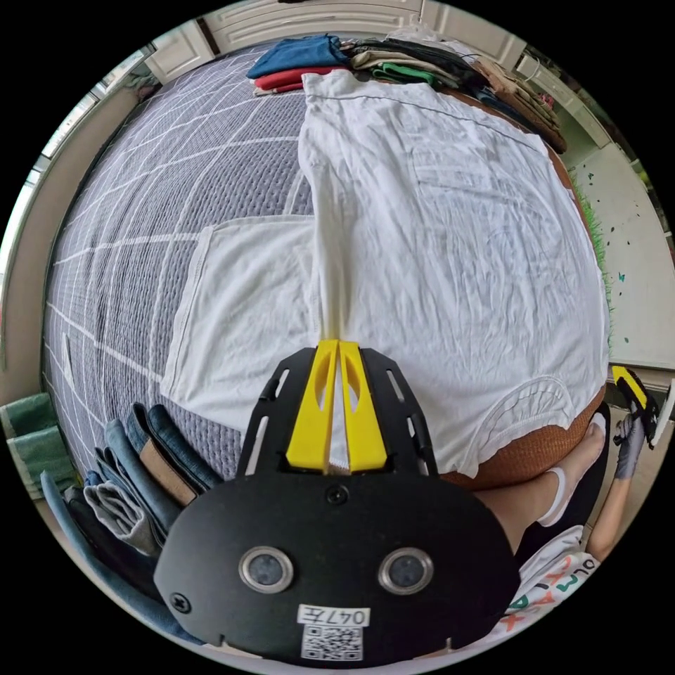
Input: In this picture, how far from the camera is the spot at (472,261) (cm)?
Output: 24.1 cm
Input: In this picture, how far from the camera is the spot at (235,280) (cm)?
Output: 24.5 cm
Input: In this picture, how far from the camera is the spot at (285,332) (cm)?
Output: 24.4 cm
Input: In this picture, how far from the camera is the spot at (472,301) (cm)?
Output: 23.9 cm
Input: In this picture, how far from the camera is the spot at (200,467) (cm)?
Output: 22.9 cm
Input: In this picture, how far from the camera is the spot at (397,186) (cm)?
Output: 23.5 cm
